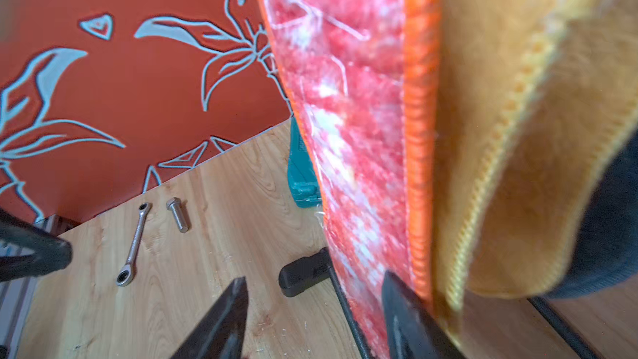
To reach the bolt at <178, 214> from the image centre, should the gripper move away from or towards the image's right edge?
Away from.
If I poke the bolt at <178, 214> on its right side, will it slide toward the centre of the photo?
No.
